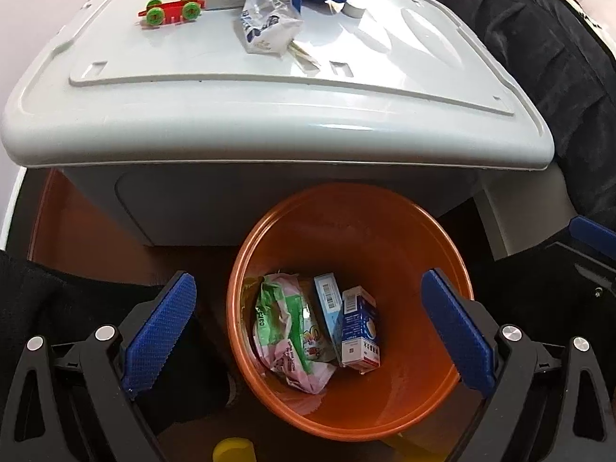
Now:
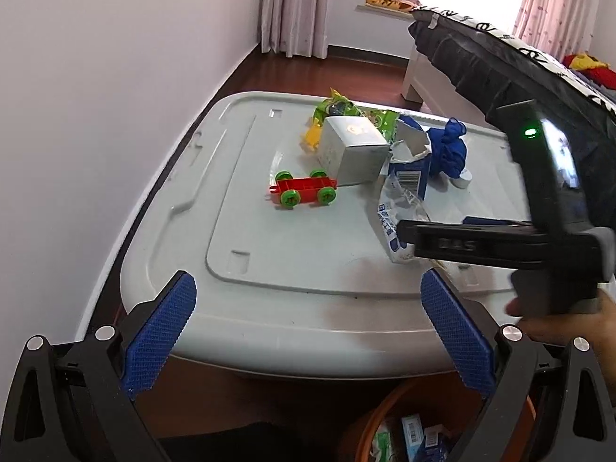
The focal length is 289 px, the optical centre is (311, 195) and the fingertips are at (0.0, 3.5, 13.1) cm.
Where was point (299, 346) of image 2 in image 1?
[126, 119]
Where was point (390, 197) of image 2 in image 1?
[255, 4]
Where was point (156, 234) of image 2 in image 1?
[37, 69]
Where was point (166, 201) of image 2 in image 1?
[51, 47]
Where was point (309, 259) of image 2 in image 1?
[160, 56]
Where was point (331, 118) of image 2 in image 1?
out of view
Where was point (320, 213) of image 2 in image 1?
[185, 28]
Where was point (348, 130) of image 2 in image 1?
out of view
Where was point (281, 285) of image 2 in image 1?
[126, 76]
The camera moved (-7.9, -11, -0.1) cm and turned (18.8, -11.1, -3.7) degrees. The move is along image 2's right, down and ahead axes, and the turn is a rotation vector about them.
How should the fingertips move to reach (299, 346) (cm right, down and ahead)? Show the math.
Same point in image 1: (126, 119)
Lens distortion: too large to triangulate
Estimated depth ~ 18.9 cm
Right of the camera ~ -0.9 cm
Down from the camera ~ 11.0 cm
Offset = (right, down, depth) - fingertips = (-0.9, 11.0, 18.9) - (0.0, 3.5, 13.1) = (-0.9, 7.5, 5.8) cm
Would the fingertips close on that exact spot? no
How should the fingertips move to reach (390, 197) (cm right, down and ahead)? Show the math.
Same point in image 1: (255, 4)
Lens distortion: too large to triangulate
Estimated depth ~ 30.0 cm
Right of the camera ~ 8.5 cm
Down from the camera ~ 0.2 cm
Offset = (right, down, depth) - fingertips = (8.5, 0.2, 30.0) - (0.0, 3.5, 13.1) = (8.5, -3.3, 16.9) cm
Would the fingertips close on that exact spot? no
